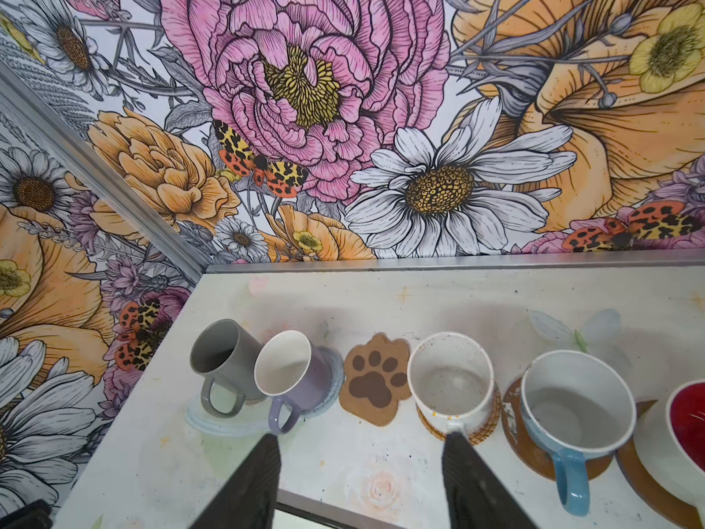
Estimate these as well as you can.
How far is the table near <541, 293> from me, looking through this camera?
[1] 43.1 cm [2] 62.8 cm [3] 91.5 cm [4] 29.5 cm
1
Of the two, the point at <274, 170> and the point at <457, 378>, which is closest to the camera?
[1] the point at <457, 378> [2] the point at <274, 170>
1
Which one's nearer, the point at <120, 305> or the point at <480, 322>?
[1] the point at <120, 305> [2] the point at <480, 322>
2
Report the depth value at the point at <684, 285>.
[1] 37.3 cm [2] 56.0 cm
1
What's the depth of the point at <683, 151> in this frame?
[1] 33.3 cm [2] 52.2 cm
1
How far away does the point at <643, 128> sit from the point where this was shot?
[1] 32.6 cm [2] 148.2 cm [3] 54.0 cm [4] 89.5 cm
1
